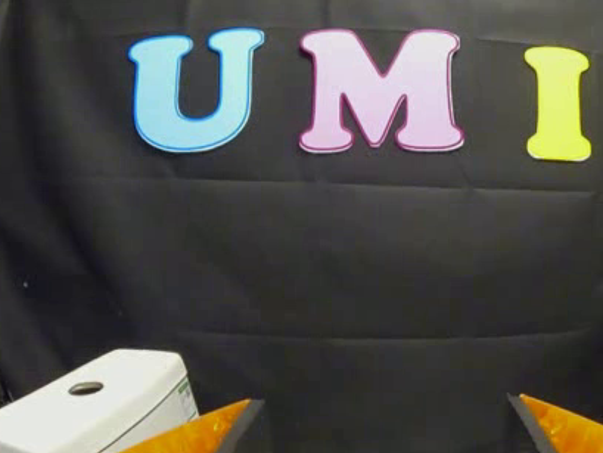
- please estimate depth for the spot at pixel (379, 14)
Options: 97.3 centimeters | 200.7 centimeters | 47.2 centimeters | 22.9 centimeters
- 97.3 centimeters
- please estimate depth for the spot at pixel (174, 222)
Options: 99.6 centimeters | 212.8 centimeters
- 99.6 centimeters
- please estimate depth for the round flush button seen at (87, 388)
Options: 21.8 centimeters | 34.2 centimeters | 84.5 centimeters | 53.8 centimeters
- 53.8 centimeters
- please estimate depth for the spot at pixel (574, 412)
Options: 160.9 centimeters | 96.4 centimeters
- 96.4 centimeters
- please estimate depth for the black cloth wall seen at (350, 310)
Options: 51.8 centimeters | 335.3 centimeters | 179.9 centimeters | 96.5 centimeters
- 96.5 centimeters
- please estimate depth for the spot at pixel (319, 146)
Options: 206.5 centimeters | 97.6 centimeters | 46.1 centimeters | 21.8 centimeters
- 97.6 centimeters
